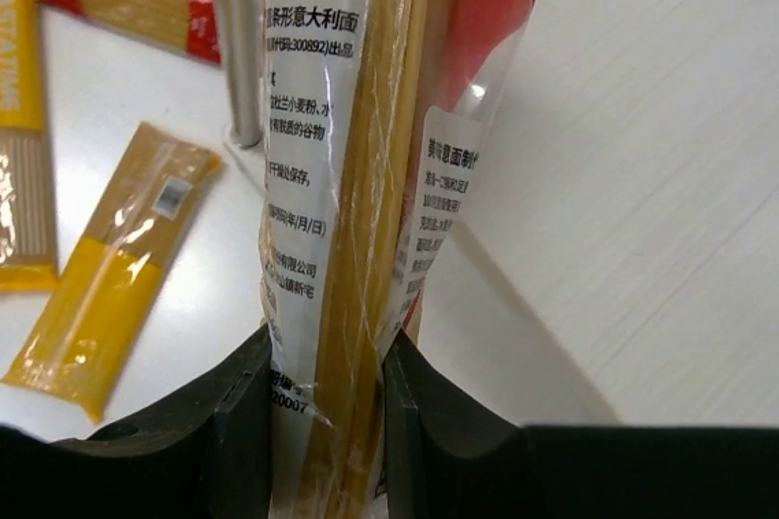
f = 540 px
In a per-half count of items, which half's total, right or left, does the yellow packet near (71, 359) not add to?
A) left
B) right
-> B
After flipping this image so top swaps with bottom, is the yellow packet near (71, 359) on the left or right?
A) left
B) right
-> A
